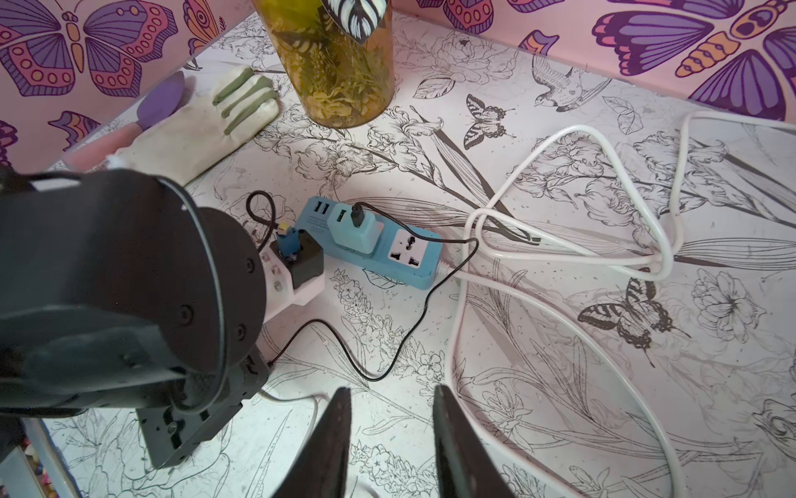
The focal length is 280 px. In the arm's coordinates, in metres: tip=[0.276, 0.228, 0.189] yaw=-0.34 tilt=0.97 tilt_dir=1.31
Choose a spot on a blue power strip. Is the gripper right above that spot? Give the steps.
Blue power strip: at (416, 272)
Where the gripper would land: (413, 406)
Error right in the image ≈ 0.007 m
Error up in the image ≈ 0.105 m
Image right, in the arm's axes = (cos(yaw), sin(yaw)) = (cos(-0.34), sin(-0.34)) = (0.943, -0.333)
Image up, in the arm's axes = (-sin(yaw), cos(yaw)) = (0.333, 0.943)
Move = error right × image right + error up × image up = 0.007 × (0.943, -0.333) + 0.105 × (0.333, 0.943) = (0.042, 0.097) m
Goal = tip + move = (0.276, 0.228) + (0.042, 0.097) = (0.318, 0.325) m
Length of the move = √(0.042² + 0.097²) = 0.106 m
Lined up (within 0.02 m)? 0.106 ≥ 0.02, so no
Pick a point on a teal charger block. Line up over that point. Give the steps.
Teal charger block: at (355, 237)
Where the gripper would land: (413, 406)
Error right in the image ≈ -0.045 m
Error up in the image ≈ 0.121 m
Image right, in the arm's axes = (cos(yaw), sin(yaw)) = (cos(-0.34), sin(-0.34)) = (0.943, -0.333)
Image up, in the arm's axes = (-sin(yaw), cos(yaw)) = (0.333, 0.943)
Move = error right × image right + error up × image up = -0.045 × (0.943, -0.333) + 0.121 × (0.333, 0.943) = (-0.002, 0.129) m
Goal = tip + move = (0.276, 0.228) + (-0.002, 0.129) = (0.274, 0.357) m
Length of the move = √((-0.002)² + 0.129²) = 0.129 m
Already lined up (within 0.02 m)? 0.129 ≥ 0.02, so no
